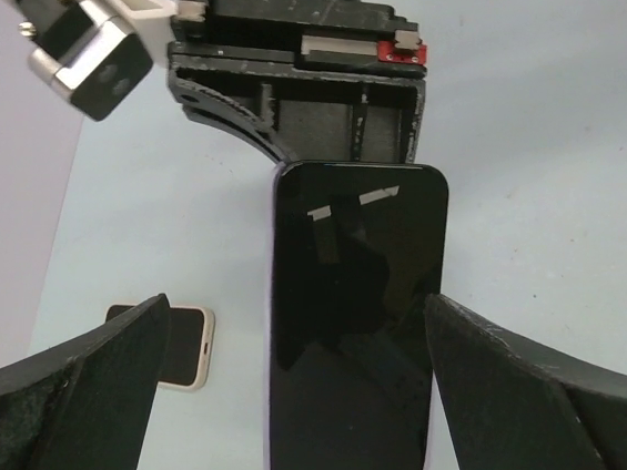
<question>what depth is pixel (234,370) at
Tell me briefly.</question>
<answer>About 14.7 inches.</answer>
<question>Determine whether pixel (557,202) is positioned at a distance of less than 7 inches from the camera. (yes/no)</question>
<answer>no</answer>
<question>From the camera, how far is pixel (345,197)? Tell me briefly.</question>
<answer>6.8 inches from the camera.</answer>
<question>How do pixel (173,8) and pixel (420,18) compare, which is closer to the camera? Tell me briefly.</question>
<answer>The nearer one is pixel (173,8).</answer>
